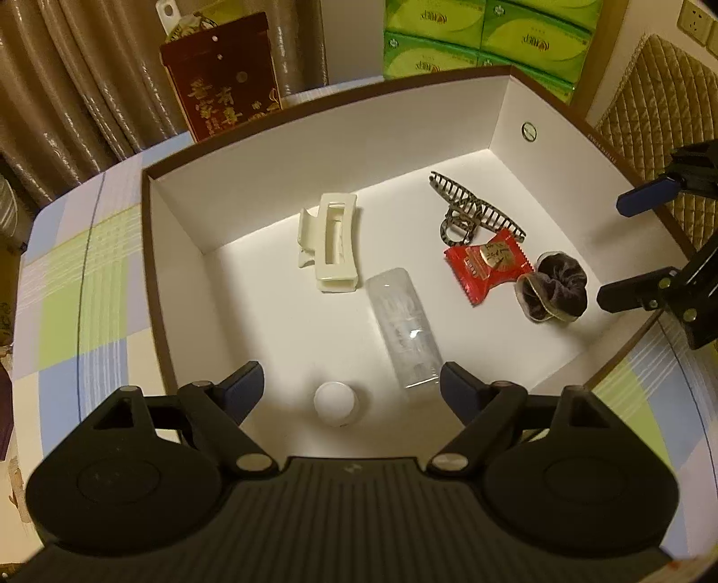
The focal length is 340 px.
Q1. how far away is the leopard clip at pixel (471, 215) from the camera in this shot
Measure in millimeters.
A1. Somewhere near 271 millimeters.

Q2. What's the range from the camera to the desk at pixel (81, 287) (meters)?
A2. It's 0.27 meters away.

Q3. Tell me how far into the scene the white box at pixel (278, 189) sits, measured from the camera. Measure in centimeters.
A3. It's 25 centimeters away.

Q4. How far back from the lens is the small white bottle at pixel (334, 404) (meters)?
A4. 0.21 meters from the camera.

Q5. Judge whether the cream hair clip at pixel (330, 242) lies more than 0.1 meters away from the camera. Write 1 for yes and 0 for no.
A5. 1

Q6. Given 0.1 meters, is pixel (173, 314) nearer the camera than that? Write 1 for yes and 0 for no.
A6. 0

